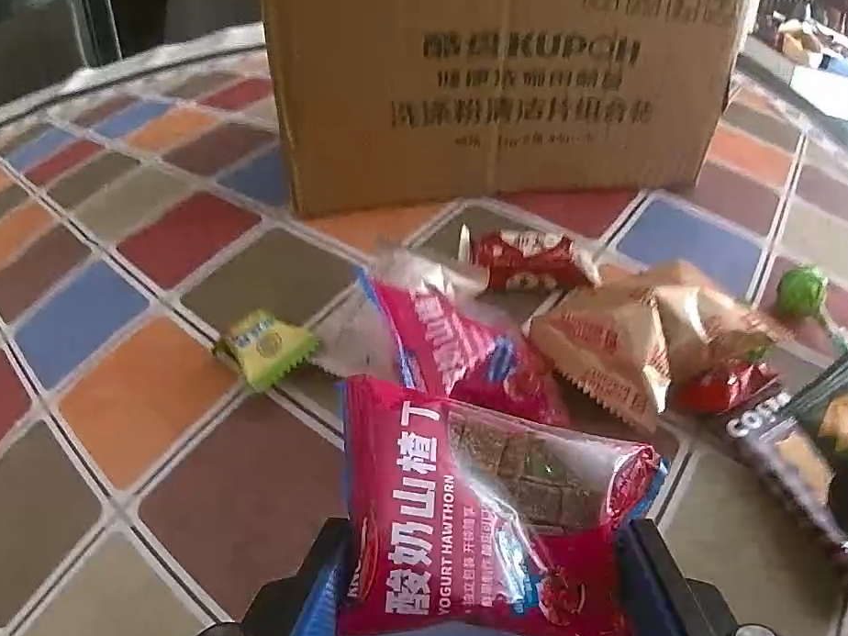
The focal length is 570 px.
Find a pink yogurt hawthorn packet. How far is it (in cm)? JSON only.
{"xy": [482, 518], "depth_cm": 10.9}
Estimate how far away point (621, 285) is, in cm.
19.4
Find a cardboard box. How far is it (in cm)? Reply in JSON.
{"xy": [451, 50], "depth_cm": 21.4}
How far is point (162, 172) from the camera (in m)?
0.312
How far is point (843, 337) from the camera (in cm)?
22.1
